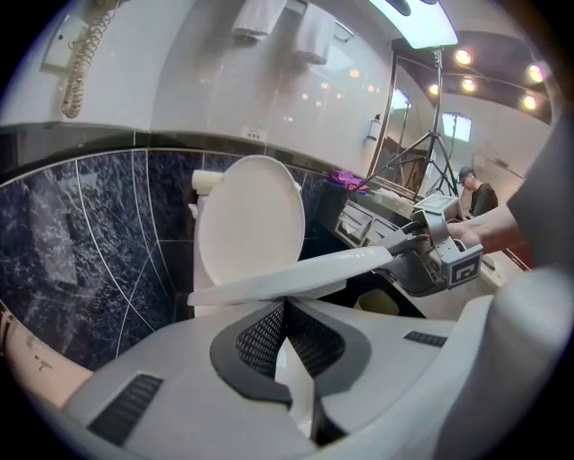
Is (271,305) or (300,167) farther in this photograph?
(300,167)

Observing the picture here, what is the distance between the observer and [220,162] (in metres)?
0.47

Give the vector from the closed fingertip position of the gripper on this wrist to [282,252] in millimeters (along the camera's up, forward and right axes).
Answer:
(-34, 383, -12)

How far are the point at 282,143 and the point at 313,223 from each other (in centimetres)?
48.5

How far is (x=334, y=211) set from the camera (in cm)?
65.2

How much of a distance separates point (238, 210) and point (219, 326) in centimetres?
35.6

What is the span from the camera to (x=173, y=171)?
41.5 centimetres

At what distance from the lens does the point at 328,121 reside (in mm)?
538

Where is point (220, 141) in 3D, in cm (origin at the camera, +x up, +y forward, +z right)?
(32.9, 43.4, -24.2)

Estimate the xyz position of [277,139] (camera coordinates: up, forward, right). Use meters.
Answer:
(0.373, 0.511, -0.028)

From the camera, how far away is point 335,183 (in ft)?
2.15

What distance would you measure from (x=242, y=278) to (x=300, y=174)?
0.53m

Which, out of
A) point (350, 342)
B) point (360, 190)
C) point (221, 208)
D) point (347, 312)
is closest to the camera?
point (350, 342)

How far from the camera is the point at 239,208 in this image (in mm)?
388

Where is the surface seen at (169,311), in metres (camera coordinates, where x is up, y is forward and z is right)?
(-0.454, 0.540, -0.623)

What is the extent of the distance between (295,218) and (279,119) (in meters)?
0.42

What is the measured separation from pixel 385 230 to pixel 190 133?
0.79 m

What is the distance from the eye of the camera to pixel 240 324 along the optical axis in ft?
0.21

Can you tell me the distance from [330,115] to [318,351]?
2.617 ft

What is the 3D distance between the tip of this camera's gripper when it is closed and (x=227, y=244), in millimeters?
341

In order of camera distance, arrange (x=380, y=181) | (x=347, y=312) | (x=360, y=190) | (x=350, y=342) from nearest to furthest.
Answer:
1. (x=350, y=342)
2. (x=347, y=312)
3. (x=360, y=190)
4. (x=380, y=181)

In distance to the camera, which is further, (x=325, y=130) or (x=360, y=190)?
(x=360, y=190)

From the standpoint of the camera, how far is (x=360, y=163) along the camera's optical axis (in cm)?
73.2

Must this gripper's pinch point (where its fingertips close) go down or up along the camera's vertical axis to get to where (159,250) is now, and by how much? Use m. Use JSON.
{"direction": "down", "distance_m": 0.054}

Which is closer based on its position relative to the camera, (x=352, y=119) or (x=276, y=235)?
(x=276, y=235)

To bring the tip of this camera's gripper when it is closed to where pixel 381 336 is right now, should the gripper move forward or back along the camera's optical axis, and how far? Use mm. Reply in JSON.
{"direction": "back", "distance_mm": 64}

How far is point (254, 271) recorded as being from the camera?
464 mm
